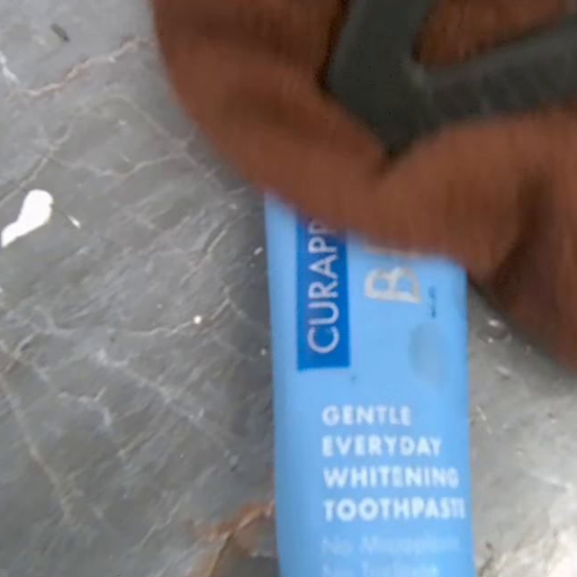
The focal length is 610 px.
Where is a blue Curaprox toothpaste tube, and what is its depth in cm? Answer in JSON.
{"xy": [370, 327], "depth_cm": 9.0}
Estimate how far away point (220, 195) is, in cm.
11.8
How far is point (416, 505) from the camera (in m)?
0.083
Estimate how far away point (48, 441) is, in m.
0.104
